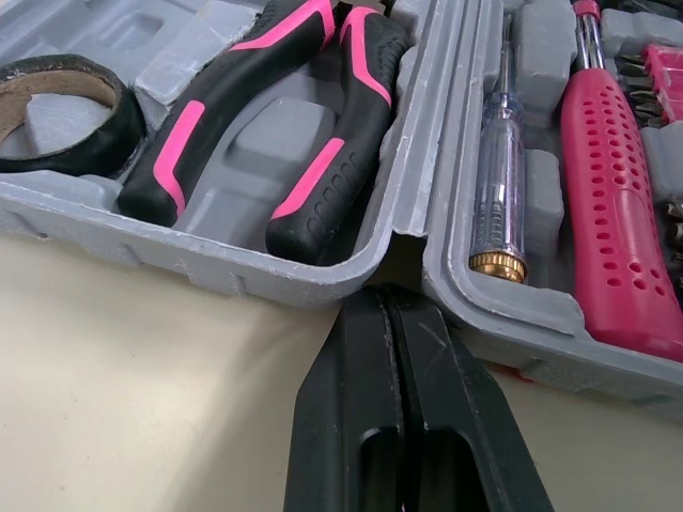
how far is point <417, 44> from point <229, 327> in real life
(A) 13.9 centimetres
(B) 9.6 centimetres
B
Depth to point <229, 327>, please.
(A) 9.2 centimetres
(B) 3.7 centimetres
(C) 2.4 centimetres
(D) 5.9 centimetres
A
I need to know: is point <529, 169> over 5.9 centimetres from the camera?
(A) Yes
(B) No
A
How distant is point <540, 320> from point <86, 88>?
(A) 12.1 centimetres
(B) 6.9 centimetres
A
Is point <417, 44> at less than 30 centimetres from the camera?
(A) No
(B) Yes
B
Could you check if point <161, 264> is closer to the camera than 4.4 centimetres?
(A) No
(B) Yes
A
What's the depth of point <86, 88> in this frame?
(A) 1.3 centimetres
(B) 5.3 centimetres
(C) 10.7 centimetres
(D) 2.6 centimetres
C
